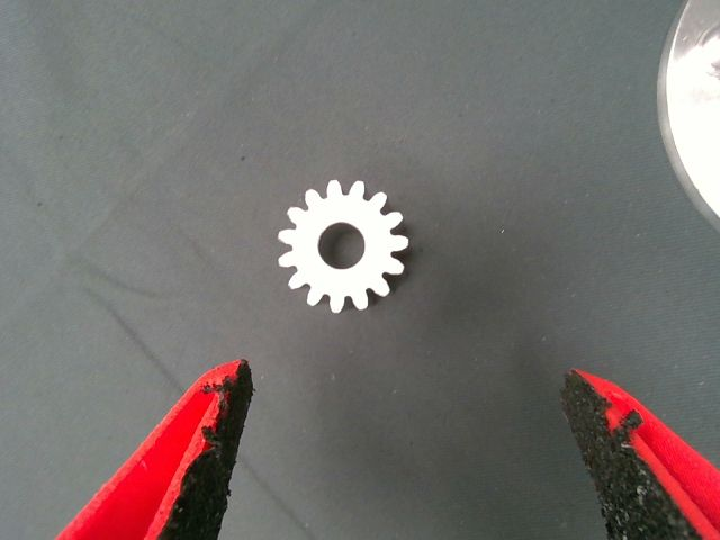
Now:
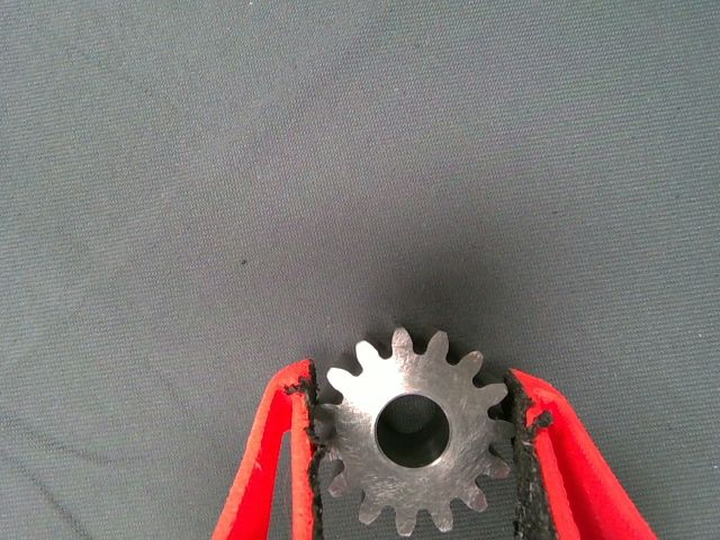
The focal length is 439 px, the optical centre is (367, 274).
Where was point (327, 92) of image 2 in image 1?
[300, 37]
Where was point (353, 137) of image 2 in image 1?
[318, 68]
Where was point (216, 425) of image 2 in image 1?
[225, 270]
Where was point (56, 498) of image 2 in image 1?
[122, 320]
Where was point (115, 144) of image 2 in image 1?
[156, 80]
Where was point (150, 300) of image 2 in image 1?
[180, 186]
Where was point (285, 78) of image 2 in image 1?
[270, 28]
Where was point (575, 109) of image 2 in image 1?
[476, 40]
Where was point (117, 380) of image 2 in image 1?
[159, 241]
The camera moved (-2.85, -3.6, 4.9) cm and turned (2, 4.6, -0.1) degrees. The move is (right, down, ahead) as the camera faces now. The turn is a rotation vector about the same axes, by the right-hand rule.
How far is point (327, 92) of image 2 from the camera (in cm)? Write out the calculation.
In image 1: (300, 37)
Lens distortion: small
Without the rotation = (300, 37) rotated by (-2, -4.6, 0.1) degrees = (265, 53)
Parallax in x = 265 - 327 = -62 px
Pixels from centre = 265 - 367 = -102 px
Depth = (focal length * move right - pixels from centre * move ahead) / parallax = (439 * (-2.85) - (-102) * 4.9) / (-62) = (-1251.15 - (-499.8)) / (-62) = -751.35 / (-62) = 12.1 cm
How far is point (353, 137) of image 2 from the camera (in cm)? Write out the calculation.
In image 1: (318, 68)
Lens distortion: small
Without the rotation = (318, 68) rotated by (-2, -4.6, 0.1) degrees = (283, 84)
Parallax in x = 283 - 353 = -70 px
Pixels from centre = 283 - 367 = -84 px
Depth = (focal length * move right - pixels from centre * move ahead) / parallax = (439 * (-2.85) - (-84) * 4.9) / (-70) = (-1251.15 - (-411.6)) / (-70) = -839.55 / (-70) = 12.0 cm
